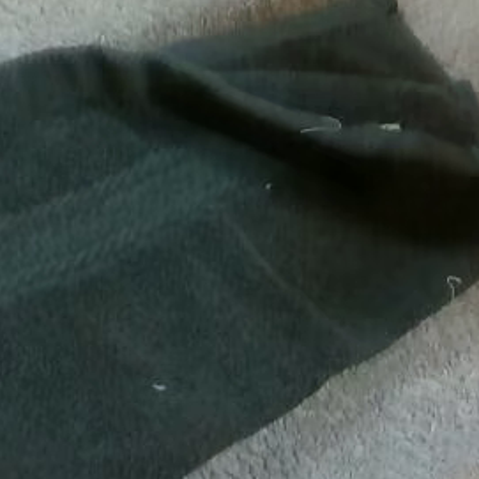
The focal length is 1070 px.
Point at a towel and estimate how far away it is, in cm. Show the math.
Position in the image: (29, 283)
Endpoints: (20, 58), (259, 428)
Size in pixels = √((259 - 20)² + (428 - 58)²) = 440 px
Physical size ≈ 13.7 cm
Depth = focal length × physical size / size in pixels = 1070 × 13.7 / 440 = 33.3 cm
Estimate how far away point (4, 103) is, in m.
0.329
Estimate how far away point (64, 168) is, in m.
0.331
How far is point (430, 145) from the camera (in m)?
0.401
